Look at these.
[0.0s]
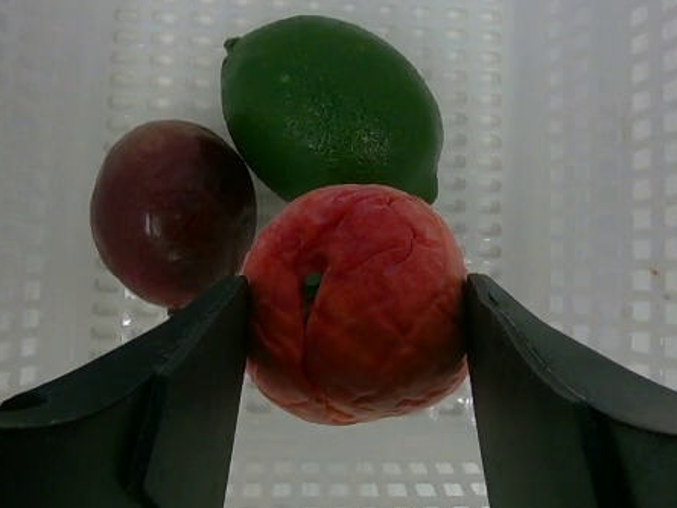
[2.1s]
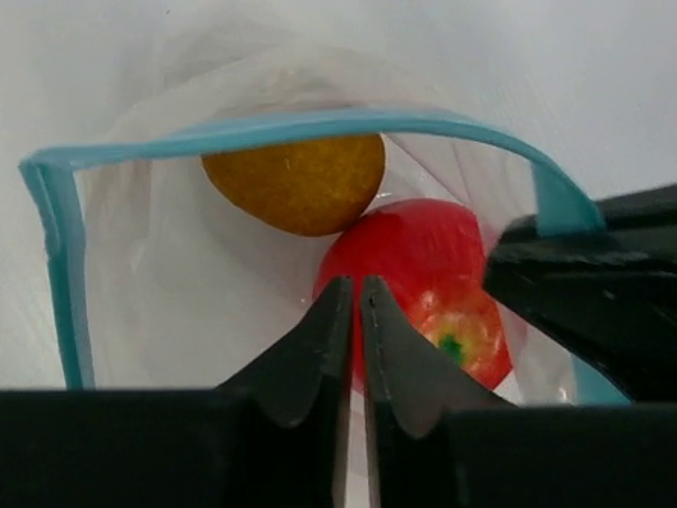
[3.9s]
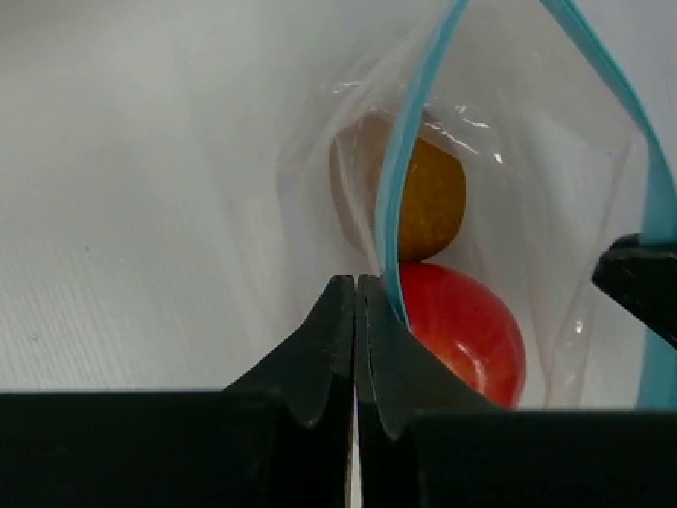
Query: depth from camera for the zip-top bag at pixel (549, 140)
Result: 28.5 centimetres.
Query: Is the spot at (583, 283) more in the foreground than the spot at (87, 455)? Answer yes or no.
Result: No.
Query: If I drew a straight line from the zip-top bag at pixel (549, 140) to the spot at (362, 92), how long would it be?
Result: 9.5 centimetres.
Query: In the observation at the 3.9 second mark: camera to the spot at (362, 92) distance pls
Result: 28.1 centimetres.
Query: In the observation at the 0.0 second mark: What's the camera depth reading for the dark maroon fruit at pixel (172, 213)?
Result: 19.3 centimetres.
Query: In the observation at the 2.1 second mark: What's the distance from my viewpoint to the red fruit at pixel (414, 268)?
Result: 20.6 centimetres.
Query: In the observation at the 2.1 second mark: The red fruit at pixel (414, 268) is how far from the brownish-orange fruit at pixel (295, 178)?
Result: 5.1 centimetres.
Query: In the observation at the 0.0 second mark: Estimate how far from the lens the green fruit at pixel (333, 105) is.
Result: 18.6 centimetres.
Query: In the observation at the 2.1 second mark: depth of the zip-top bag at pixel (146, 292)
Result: 23.8 centimetres.
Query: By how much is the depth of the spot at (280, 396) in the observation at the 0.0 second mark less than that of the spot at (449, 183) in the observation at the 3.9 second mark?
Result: 13.2 centimetres.
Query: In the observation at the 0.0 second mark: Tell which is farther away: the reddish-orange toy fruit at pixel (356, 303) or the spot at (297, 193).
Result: The spot at (297, 193).
